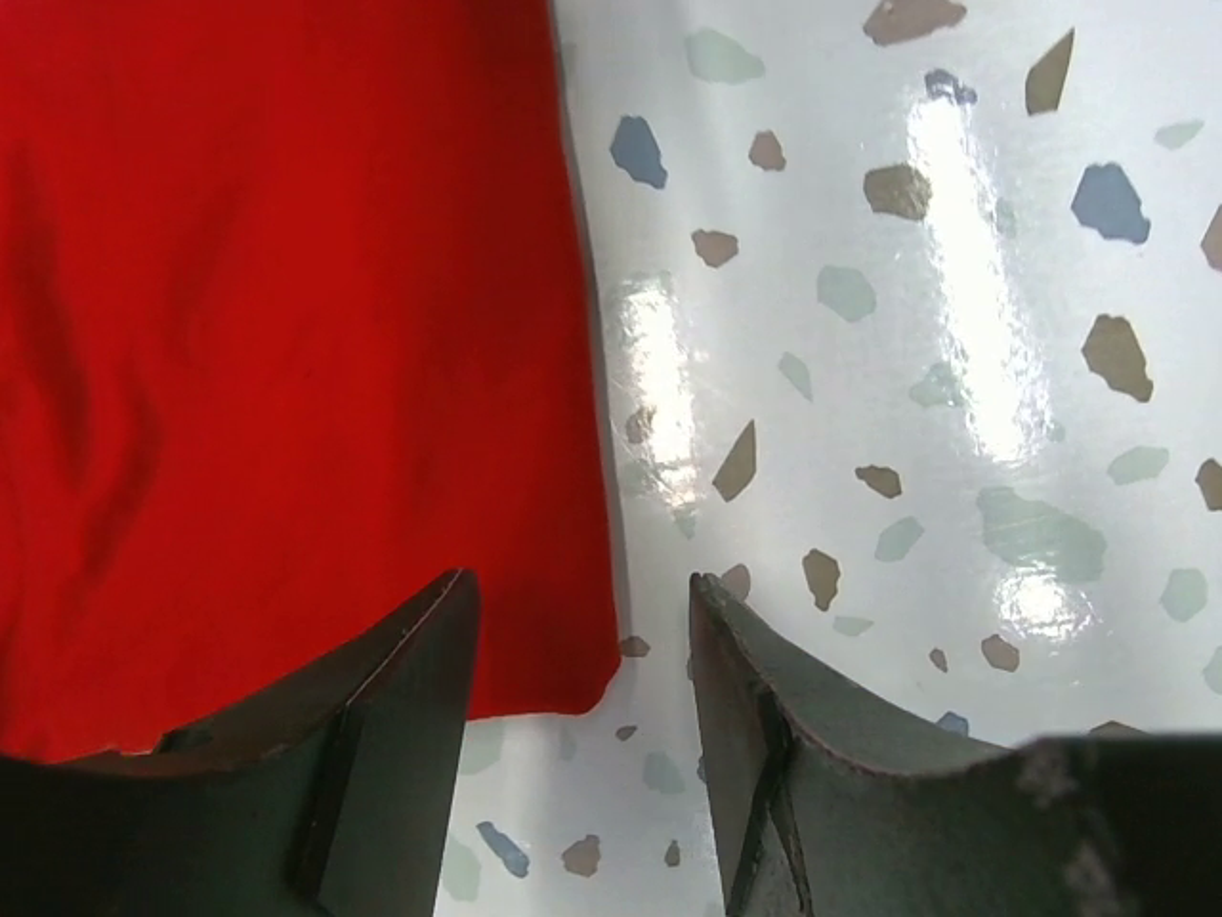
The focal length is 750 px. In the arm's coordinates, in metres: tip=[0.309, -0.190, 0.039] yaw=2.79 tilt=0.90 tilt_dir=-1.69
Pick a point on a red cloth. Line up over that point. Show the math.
Red cloth: pixel (298, 377)
Where the gripper would land: (618, 572)
Error right in the image ≈ -0.079 m
Error up in the image ≈ 0.048 m
Image right, in the arm's axes = (cos(yaw), sin(yaw)) = (cos(2.79), sin(2.79)) = (-0.939, 0.344)
Image up, in the arm's axes = (-sin(yaw), cos(yaw)) = (-0.344, -0.939)
Move = error right × image right + error up × image up = -0.079 × (-0.939, 0.344) + 0.048 × (-0.344, -0.939) = (0.058, -0.072) m
Goal = tip + move = (0.309, -0.190) + (0.058, -0.072) = (0.367, -0.262) m
Length of the move = √(0.058² + (-0.072)²) = 0.092 m
Lined up before the move (within 0.02 m)? 0.092 ≥ 0.02, so no
